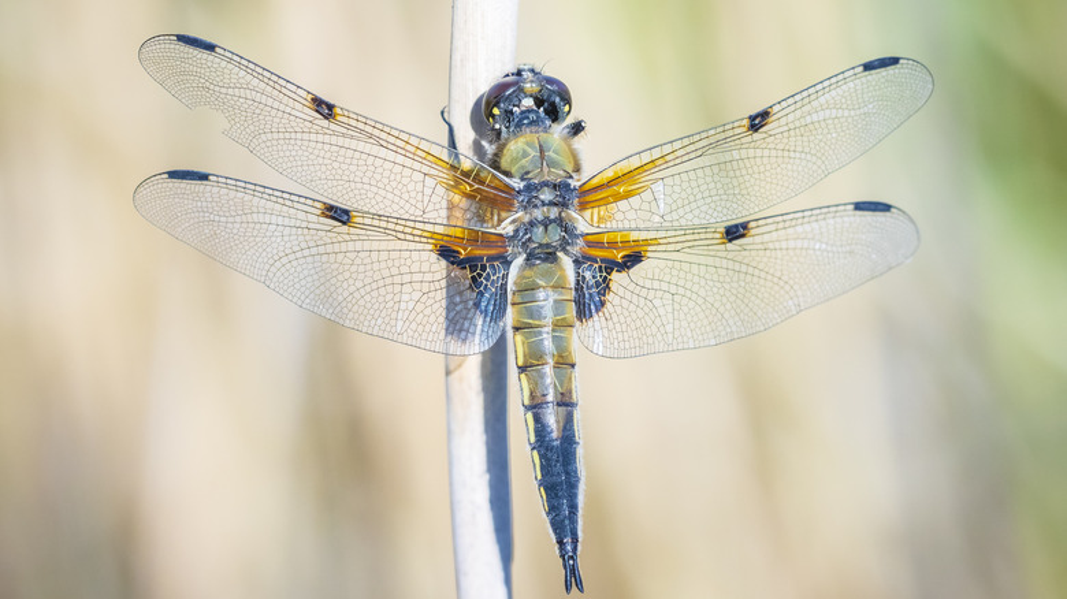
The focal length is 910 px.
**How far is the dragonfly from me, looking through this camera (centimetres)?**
8.2 centimeters

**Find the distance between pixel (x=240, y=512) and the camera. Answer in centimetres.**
10.1 centimeters

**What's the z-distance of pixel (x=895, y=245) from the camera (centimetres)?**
8.3 centimeters

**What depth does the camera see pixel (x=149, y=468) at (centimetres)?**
9.9 centimeters

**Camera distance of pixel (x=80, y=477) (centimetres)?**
9.9 centimeters

